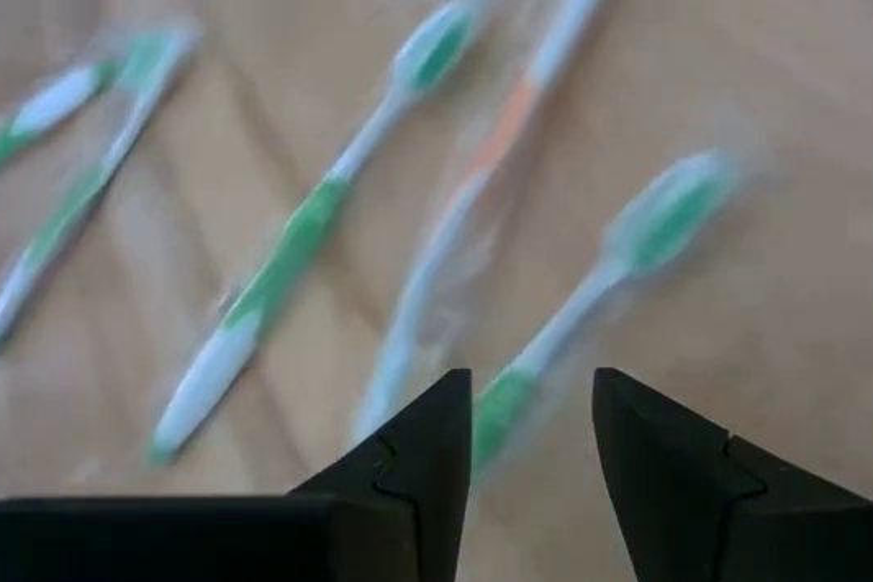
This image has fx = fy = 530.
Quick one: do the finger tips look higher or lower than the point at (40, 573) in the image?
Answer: Higher.
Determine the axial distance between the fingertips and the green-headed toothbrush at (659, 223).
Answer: 0.030 m.
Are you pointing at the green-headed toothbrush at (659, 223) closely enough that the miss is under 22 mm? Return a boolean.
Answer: False
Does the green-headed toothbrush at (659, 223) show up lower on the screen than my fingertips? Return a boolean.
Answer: False.
